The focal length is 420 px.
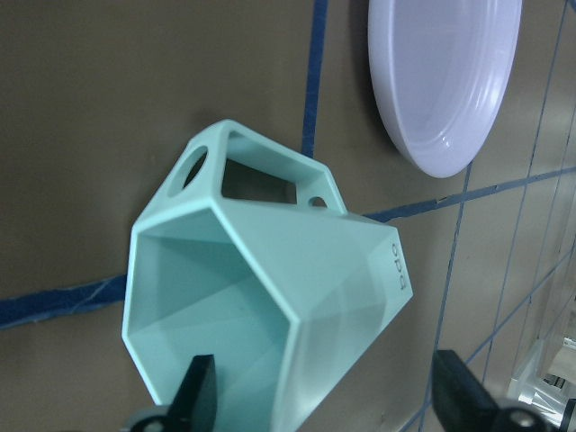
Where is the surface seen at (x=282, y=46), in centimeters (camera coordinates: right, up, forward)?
(-0.6, 7.9, 19.7)

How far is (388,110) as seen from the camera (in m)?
0.229

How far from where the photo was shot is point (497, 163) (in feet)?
1.570

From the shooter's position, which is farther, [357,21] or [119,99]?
[357,21]

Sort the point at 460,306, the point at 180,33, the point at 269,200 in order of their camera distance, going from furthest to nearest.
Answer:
the point at 460,306
the point at 269,200
the point at 180,33

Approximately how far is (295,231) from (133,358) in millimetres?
85

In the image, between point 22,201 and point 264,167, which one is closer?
point 22,201

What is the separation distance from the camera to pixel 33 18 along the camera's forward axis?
0.123 metres

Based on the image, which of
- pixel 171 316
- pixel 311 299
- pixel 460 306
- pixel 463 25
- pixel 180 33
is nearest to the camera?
pixel 311 299

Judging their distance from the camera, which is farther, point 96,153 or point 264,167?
point 264,167

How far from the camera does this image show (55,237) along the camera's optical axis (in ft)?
0.471

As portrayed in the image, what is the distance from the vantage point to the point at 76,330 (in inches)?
6.19

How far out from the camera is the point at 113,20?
0.140 m

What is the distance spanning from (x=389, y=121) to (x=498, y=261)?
43.6 cm

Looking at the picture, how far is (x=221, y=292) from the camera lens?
0.643 ft

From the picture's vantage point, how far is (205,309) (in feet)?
0.620

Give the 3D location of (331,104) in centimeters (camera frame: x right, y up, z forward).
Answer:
(2.0, 6.1, 23.1)

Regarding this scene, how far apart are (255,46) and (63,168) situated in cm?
9.5

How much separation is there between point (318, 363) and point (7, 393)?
0.354ft

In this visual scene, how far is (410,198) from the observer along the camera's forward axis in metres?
0.335

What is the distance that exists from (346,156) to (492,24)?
0.188 meters

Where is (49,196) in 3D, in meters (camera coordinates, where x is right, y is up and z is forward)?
(-0.082, 0.006, 0.139)

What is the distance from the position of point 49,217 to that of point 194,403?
0.261 feet
